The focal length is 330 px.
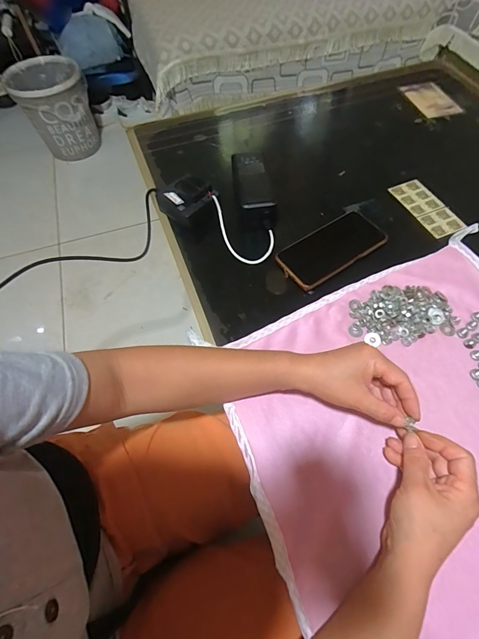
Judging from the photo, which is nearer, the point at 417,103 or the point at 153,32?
the point at 417,103

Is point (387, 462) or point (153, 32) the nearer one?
point (387, 462)

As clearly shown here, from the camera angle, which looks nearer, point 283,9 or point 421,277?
point 421,277

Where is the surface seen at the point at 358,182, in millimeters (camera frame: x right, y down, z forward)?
(209, -240, 565)

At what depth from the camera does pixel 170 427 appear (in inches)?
17.83

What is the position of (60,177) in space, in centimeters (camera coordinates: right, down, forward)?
(-63.0, -50.2, 119.2)

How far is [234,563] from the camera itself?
15.20 inches

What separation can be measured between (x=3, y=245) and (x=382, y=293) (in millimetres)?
1125

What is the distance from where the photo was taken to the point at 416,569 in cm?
26.6

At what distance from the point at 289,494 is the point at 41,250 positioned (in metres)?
1.046

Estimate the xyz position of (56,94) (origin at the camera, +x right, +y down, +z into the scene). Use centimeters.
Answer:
(-54.6, -67.7, 100.4)

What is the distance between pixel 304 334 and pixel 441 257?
237 millimetres

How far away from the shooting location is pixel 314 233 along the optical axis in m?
0.498

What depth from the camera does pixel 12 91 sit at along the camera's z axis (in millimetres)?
962

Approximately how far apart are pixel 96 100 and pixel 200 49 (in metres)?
0.481

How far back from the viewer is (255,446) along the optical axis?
1.195 feet

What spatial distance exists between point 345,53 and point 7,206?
1.280m

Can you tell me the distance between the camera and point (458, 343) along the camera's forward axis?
0.407 m

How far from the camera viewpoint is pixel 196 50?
0.970 m

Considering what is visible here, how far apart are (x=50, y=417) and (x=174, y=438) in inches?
7.48

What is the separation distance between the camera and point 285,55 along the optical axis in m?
1.086

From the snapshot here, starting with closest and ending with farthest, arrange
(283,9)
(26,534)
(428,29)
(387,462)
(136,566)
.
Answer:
(26,534) < (387,462) < (136,566) < (283,9) < (428,29)

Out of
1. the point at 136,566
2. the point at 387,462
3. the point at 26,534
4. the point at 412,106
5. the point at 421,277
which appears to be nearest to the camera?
the point at 26,534
